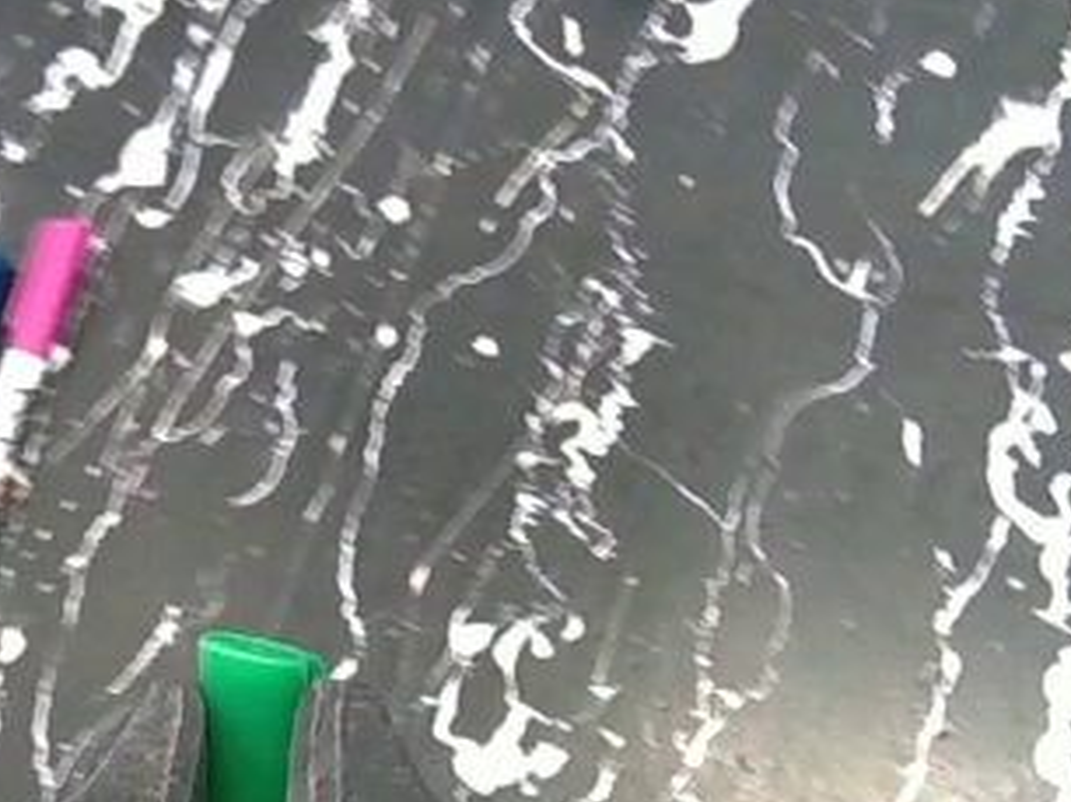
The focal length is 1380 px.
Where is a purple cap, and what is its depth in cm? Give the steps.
Position in the image: (61, 239)
Endpoints: (26, 348), (69, 218)
Span in the image = sqrt((69 - 26)^2 + (348 - 218)^2) = 137 px
Real span: about 3.9 cm
Distance = focal length * real span / span in the image = 1380 * 3.9 / 137 = 39.3 cm
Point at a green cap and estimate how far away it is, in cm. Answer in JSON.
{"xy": [253, 677], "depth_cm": 14.7}
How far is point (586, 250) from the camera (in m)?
0.34
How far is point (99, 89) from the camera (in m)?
0.41
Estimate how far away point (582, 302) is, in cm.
33.9
